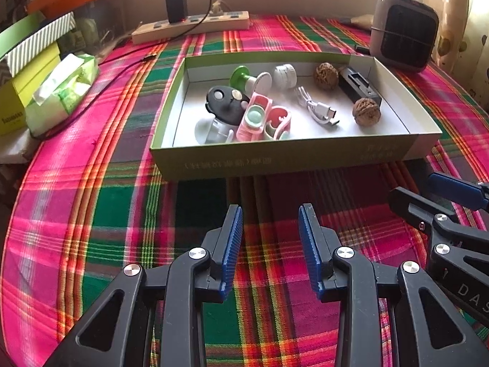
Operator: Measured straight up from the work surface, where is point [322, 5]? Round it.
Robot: 0.04 m
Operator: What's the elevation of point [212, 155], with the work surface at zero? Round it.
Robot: 0.03 m
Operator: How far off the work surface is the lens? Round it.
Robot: 0.14 m
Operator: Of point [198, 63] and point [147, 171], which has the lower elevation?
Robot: point [147, 171]
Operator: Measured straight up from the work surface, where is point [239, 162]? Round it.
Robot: 0.02 m
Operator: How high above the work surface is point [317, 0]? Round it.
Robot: 0.05 m
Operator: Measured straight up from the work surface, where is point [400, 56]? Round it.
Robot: 0.03 m
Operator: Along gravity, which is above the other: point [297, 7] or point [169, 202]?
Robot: point [297, 7]
